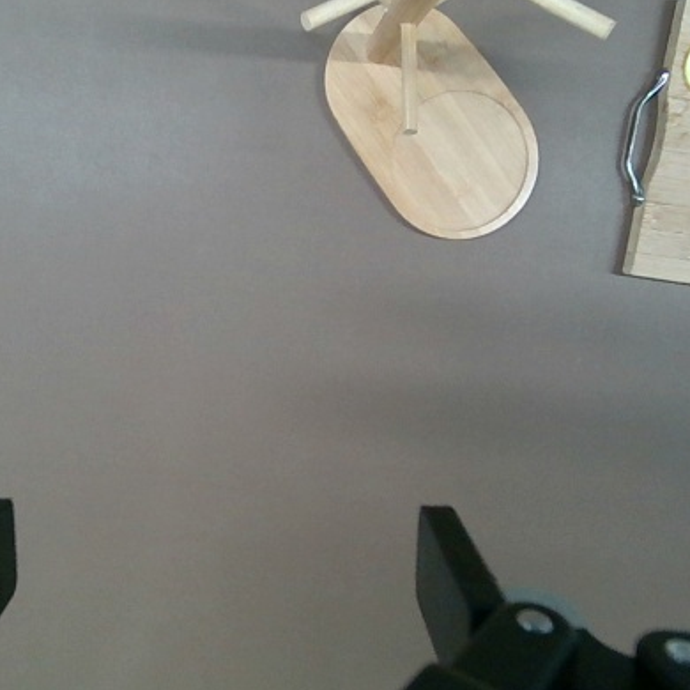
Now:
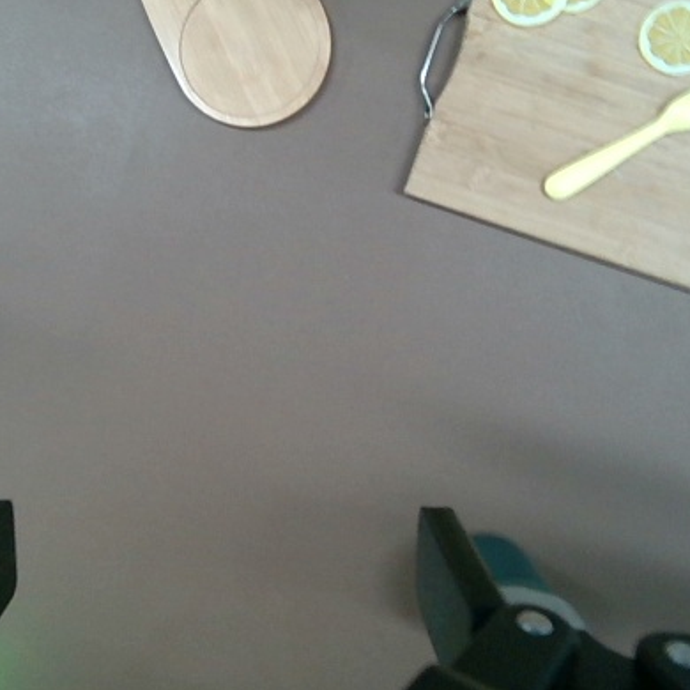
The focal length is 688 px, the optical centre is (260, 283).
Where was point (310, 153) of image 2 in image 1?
[528, 250]
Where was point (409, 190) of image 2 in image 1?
[631, 270]
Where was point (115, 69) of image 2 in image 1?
[324, 203]
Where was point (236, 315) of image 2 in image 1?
[481, 415]
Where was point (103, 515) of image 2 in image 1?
[382, 623]
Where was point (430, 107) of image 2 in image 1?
[638, 189]
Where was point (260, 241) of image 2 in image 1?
[494, 342]
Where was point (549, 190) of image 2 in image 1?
out of view
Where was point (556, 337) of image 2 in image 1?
out of view
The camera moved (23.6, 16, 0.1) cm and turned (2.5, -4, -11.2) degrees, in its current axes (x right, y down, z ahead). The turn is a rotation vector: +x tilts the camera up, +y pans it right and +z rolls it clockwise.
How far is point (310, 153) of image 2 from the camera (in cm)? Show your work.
Match in image 1: (528, 250)
Lens distortion: small
Corrected for the turn = (528, 250) rotated by (-2.5, 4, 11.2) degrees = (583, 338)
Disparity in x = 583 - 310 = 273 px
Pixels from centre = 583 - 260 = 323 px
Depth = (focal length * move right - pixels from centre * move ahead) / disparity = (688 * 23.6 - 323 * 0.1) / 273 = (16236.8 - 32.3) / 273 = 16204.5 / 273 = 59.4 cm
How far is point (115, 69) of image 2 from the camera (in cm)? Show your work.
Match in image 1: (324, 203)
Lens distortion: small
Corrected for the turn = (324, 203) rotated by (-2.5, 4, 11.2) degrees = (384, 251)
Disparity in x = 384 - 115 = 269 px
Pixels from centre = 384 - 260 = 124 px
Depth = (focal length * move right - pixels from centre * move ahead) / disparity = (688 * 23.6 - 124 * 0.1) / 269 = (16236.8 - 12.4) / 269 = 16224.4 / 269 = 60.3 cm
